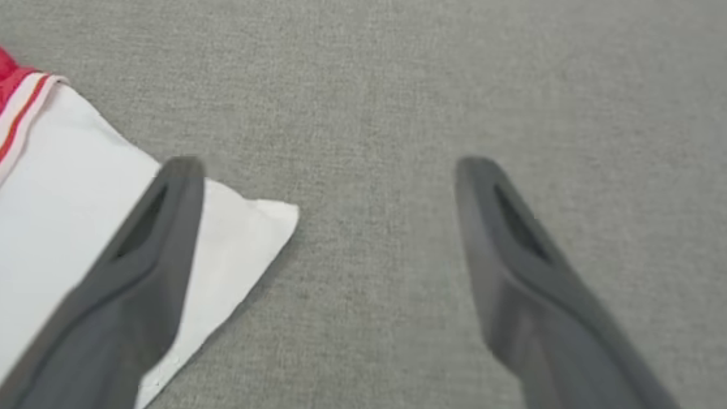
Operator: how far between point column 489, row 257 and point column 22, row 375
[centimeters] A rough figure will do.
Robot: Around 6 cm, point to point.
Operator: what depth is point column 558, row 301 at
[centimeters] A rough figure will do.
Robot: Looks like 8 cm.
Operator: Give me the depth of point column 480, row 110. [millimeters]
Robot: I'd estimate 292 mm.
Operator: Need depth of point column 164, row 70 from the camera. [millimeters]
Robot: Roughly 283 mm.
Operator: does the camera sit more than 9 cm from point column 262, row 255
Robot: yes
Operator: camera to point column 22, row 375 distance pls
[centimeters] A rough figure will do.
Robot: It's roughly 7 cm from the lens.
